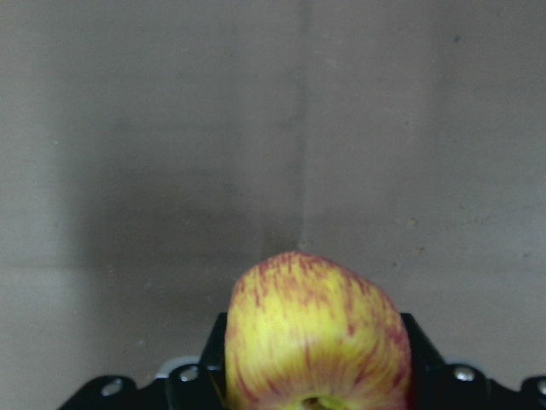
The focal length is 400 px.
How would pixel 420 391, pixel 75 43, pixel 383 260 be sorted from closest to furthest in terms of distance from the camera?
pixel 420 391, pixel 75 43, pixel 383 260

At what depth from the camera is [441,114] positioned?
0.549ft

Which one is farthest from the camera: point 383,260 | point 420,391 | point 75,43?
point 383,260

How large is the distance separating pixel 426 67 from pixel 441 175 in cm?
4.6

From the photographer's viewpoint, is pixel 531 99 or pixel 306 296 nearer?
pixel 306 296

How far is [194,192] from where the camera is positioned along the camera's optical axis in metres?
0.174

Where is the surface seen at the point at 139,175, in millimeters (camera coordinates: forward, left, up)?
(172, 61, 13)

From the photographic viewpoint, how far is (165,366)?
192mm

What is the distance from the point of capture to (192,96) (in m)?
0.164

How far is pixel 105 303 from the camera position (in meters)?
0.186

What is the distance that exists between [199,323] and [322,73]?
0.412 ft

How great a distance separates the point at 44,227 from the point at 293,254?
0.381 feet

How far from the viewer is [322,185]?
0.174 metres

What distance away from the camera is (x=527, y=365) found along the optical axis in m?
0.199

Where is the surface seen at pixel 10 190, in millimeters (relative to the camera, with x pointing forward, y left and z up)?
(172, 117, 6)

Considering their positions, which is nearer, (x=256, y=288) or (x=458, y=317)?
(x=256, y=288)

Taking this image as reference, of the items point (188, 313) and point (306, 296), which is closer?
point (306, 296)

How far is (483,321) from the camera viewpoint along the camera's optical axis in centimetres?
19.2

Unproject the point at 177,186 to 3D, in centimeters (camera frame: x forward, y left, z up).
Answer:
(17.3, 4.5, 0.8)

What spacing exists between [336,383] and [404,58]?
4.94 inches

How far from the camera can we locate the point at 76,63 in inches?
6.30

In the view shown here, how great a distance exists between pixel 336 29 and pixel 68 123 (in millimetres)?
117

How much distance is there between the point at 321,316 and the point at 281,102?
0.092 meters
